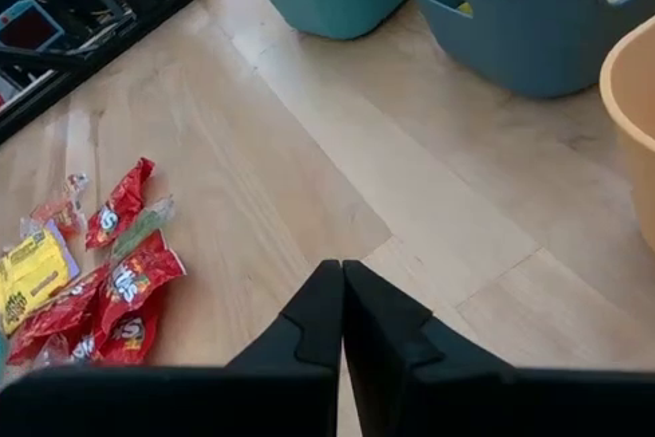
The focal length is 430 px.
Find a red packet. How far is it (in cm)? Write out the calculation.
Pixel: (115, 215)
Opposite edges: (87, 248), (152, 169)
Apparent size = sqrt((152 - 87)**2 + (248 - 169)**2) = 102 px
Physical size ~ 8.6 cm
Depth = focal length * physical size / apparent size = 430 * 8.6 / 102 = 36.3 cm
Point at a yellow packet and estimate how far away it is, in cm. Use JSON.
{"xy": [35, 270], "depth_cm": 35.8}
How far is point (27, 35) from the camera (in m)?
2.413
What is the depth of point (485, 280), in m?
0.193
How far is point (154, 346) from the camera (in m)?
0.261
